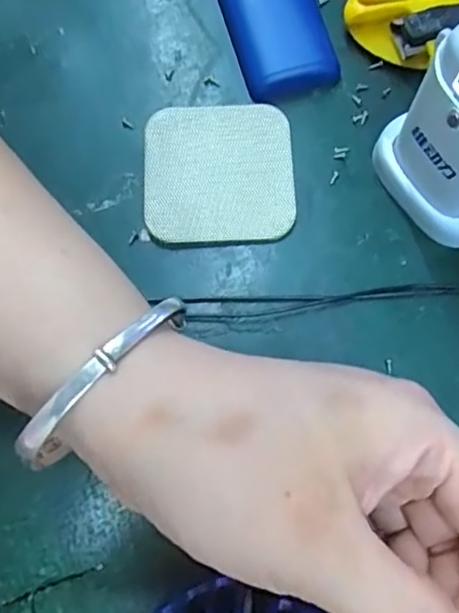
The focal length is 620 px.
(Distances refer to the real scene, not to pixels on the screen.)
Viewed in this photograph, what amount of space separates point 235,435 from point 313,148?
0.16 m

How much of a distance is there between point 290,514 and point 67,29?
0.25 metres

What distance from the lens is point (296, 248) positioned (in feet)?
0.87

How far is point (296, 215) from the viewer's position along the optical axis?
0.27 meters

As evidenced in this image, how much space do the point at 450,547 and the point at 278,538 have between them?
2.78 inches

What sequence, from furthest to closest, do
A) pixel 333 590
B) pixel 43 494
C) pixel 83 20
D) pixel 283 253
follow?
pixel 83 20, pixel 283 253, pixel 43 494, pixel 333 590

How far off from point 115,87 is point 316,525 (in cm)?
21.5

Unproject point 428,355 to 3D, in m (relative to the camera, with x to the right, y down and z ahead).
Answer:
(0.082, 0.020, 0.253)

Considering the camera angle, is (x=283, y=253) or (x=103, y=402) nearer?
(x=103, y=402)

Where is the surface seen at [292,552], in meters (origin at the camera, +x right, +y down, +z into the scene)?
(0.015, 0.058, 0.153)

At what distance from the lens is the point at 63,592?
0.24 m

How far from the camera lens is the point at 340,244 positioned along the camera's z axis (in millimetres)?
263

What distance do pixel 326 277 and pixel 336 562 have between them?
0.430 feet

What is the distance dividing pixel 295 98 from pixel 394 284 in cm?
9.9

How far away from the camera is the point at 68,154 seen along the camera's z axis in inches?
10.86

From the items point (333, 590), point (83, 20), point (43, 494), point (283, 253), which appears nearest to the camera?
point (333, 590)

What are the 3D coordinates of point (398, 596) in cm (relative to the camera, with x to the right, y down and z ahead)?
(4.1, 6.9, 15.3)

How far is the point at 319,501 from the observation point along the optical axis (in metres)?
0.15

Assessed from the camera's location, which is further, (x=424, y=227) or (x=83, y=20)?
(x=83, y=20)

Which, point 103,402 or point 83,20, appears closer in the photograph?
point 103,402

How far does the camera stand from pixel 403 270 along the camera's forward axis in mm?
261

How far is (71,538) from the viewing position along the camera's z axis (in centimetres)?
24.2

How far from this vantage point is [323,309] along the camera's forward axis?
0.26 m
